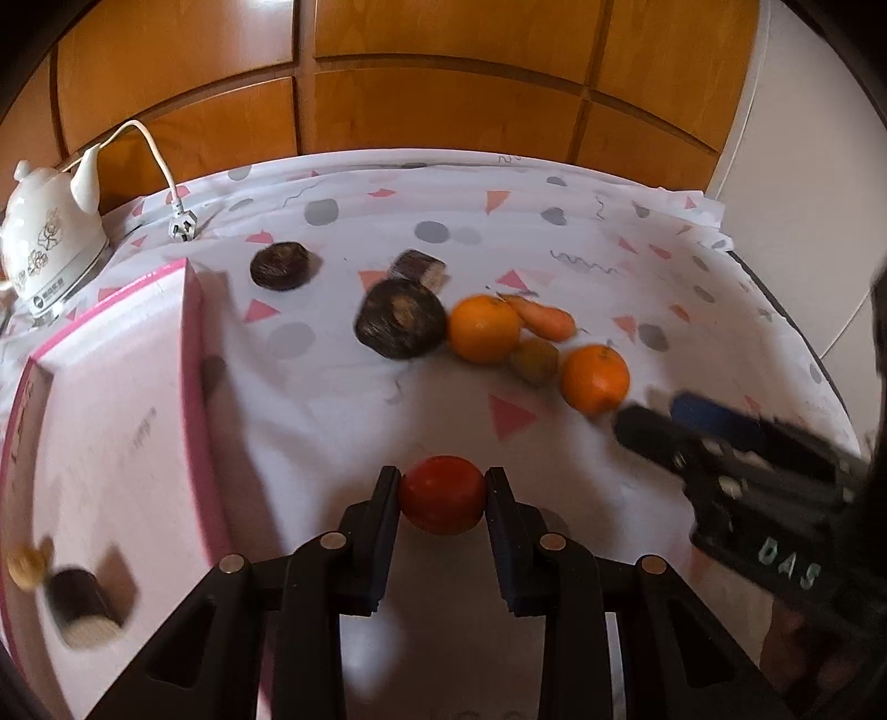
Q1. If the carrot and the red tomato @ (442, 498) were slid sideways until both sat on one line of sight from the camera, which would block the view of the other, the carrot or the red tomato @ (442, 498)?
1: the carrot
2: the red tomato
A1. 2

Q2. Suppose we store range-from-camera for the carrot and the red tomato @ (442, 498). Which gets the maximum of the two ranges, the red tomato @ (442, 498) or the carrot?
1: the carrot
2: the red tomato
A2. 1

